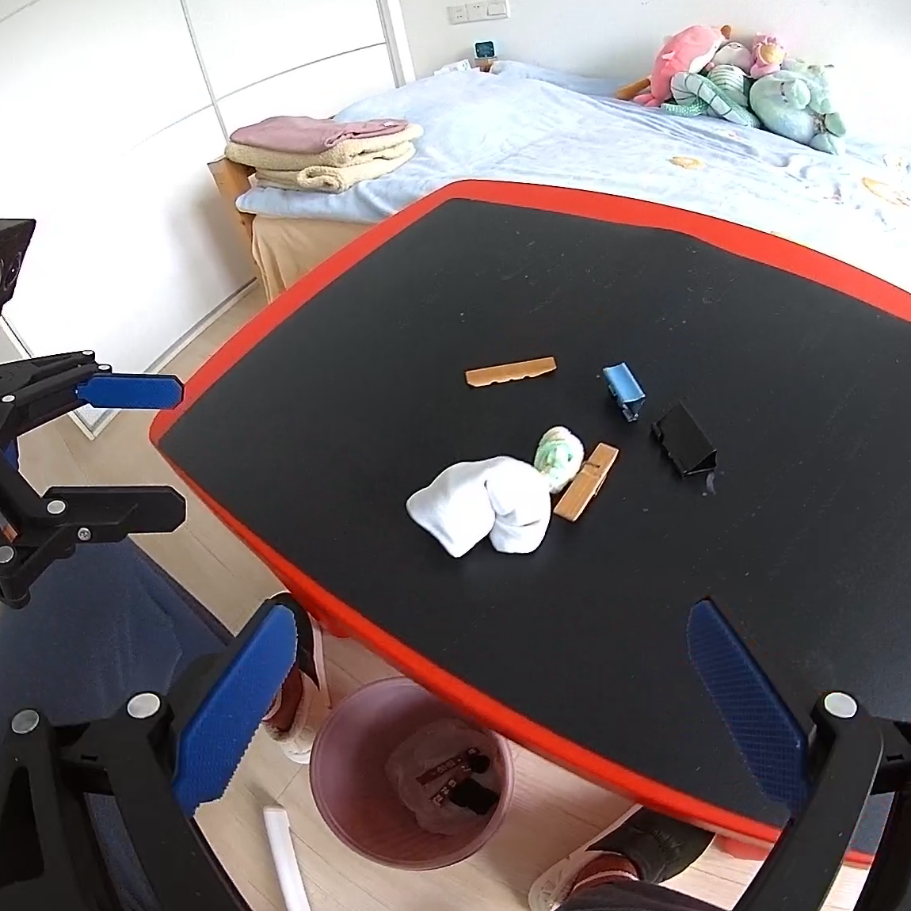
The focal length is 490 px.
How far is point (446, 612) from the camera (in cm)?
23.1
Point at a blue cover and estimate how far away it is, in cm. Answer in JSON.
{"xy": [806, 186], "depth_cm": 66.1}
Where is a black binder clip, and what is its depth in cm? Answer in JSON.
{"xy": [684, 441], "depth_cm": 26.2}
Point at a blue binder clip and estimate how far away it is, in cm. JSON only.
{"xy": [624, 390], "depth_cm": 27.9}
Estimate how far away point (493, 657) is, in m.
0.214
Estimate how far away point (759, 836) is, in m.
0.142
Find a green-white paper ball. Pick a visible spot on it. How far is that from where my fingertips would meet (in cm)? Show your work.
Where the fingertips would meet: at (492, 603), depth ≈ 12.9 cm
Green-white paper ball: at (558, 451), depth ≈ 26.0 cm
Forward = object depth - fingertip depth = 26.0 - 12.9 = 13.1 cm
Right of the fingertips ≈ 3.6 cm
Down from the fingertips ≈ -4.6 cm
Total distance = √(forward² + right² + down²) = √(13.1² + 3.6² + (-4.6)²) = 14.3 cm
